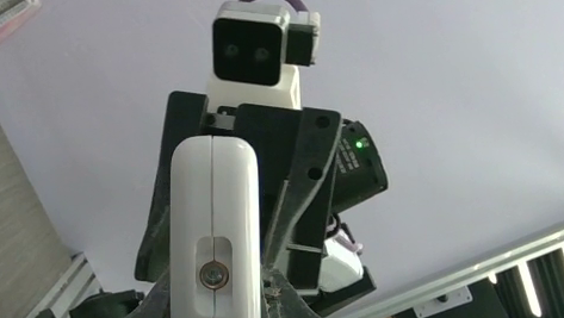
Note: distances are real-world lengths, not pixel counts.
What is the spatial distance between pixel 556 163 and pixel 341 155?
0.689 metres

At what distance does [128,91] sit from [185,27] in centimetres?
13.4

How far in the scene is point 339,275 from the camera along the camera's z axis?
1.913 feet

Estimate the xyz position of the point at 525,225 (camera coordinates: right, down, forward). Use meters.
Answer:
(0.419, 0.118, 0.921)

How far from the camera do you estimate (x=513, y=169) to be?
90.6 centimetres

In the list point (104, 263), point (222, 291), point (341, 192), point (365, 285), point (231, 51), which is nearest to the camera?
point (222, 291)

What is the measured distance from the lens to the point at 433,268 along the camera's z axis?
920 mm

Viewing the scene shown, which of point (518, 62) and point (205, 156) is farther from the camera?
point (518, 62)

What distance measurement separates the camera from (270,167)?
11.45 inches

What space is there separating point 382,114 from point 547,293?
4062 millimetres

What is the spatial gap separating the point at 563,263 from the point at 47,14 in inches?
158.23

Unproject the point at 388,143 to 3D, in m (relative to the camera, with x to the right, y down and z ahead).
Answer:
(0.174, -0.024, 0.883)

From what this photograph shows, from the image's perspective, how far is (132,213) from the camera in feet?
2.777

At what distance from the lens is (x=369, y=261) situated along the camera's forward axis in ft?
2.979

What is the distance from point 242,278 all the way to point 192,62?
2.509ft

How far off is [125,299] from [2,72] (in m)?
0.461

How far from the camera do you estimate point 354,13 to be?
845 millimetres

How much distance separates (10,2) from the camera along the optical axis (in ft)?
1.664

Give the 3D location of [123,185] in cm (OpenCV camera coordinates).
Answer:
(-26.4, 4.3, 83.6)

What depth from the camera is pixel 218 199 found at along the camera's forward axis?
95mm

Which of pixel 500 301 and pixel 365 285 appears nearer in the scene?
pixel 365 285

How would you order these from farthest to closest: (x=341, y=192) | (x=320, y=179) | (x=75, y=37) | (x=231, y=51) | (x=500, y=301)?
(x=500, y=301)
(x=75, y=37)
(x=341, y=192)
(x=231, y=51)
(x=320, y=179)

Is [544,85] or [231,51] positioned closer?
[231,51]
